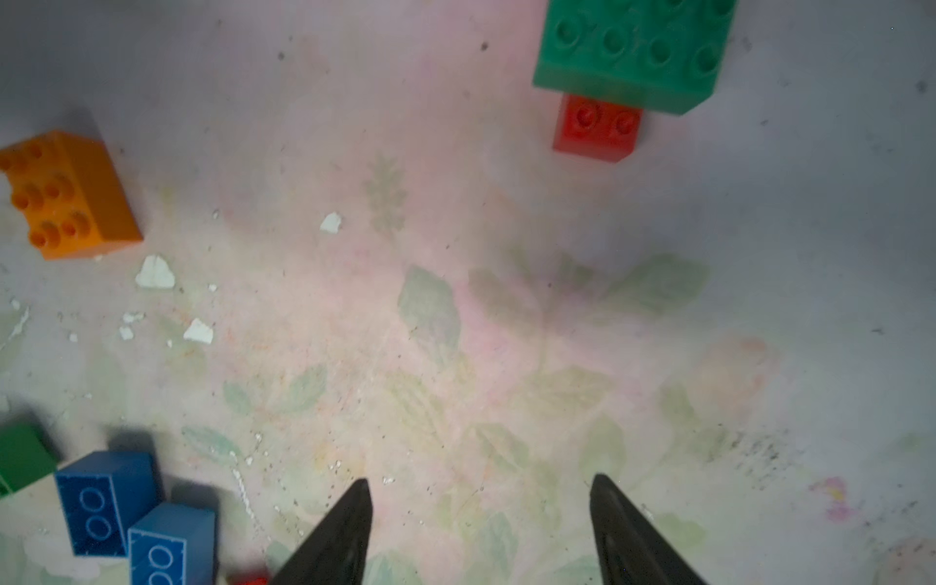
(1) If the robot turned its wrist camera as little as possible so that the green lego brick near (635,53) ended up dead centre, would it turn right or left?
Solution: right
(2) Splitting the photo into two halves along a vertical line through the gripper, is the orange brick near (95,210) missing from the left or right part?
Solution: right
(3) If this photo were printed and then turned round through a half circle, which side would the orange brick near (95,210) be on, left or right?
Solution: right
(4) From the wrist camera's view, which side of the green lego brick near (635,53) faces toward the gripper: right or left?
Solution: left
